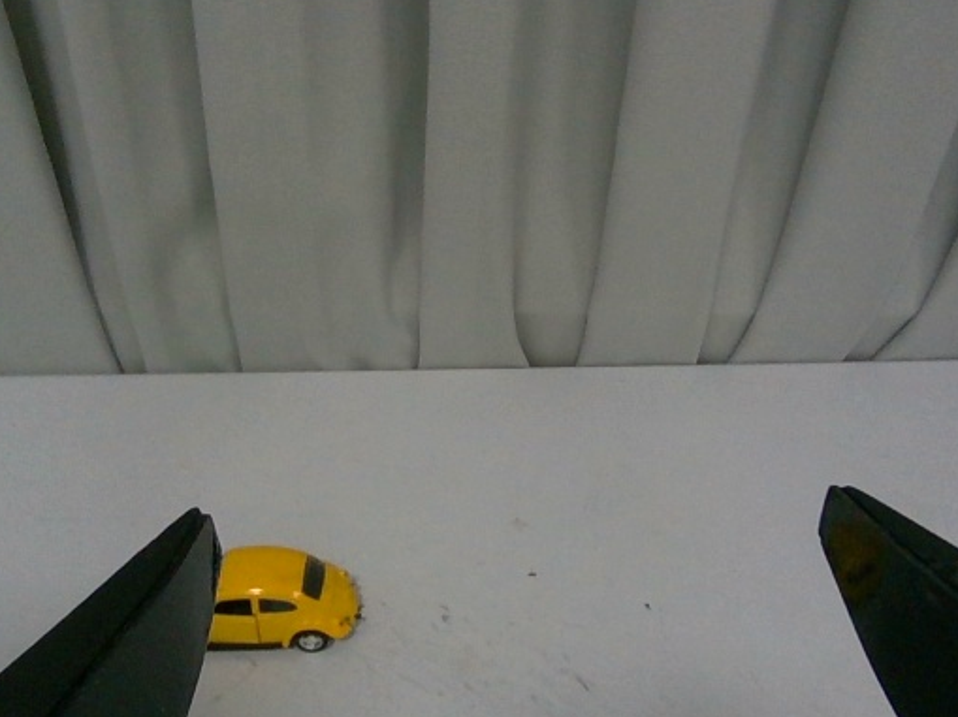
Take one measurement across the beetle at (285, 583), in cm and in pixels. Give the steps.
Actual size ≈ 4.8 cm
Edge pixels: (284, 647), (286, 548)
Apparent size = sqrt((286 - 284)^2 + (647 - 548)^2) = 99 px
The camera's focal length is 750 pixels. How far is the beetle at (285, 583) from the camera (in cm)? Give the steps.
Distance from the camera = focal length * actual size / apparent size = 750 * 4.8 / 99 = 36.4 cm
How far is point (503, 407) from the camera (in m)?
0.569
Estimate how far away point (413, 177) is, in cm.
47.4
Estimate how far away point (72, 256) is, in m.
0.498
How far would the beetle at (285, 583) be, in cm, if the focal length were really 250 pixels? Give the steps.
Distance from the camera = focal length * actual size / apparent size = 250 * 4.8 / 99 = 12.1 cm
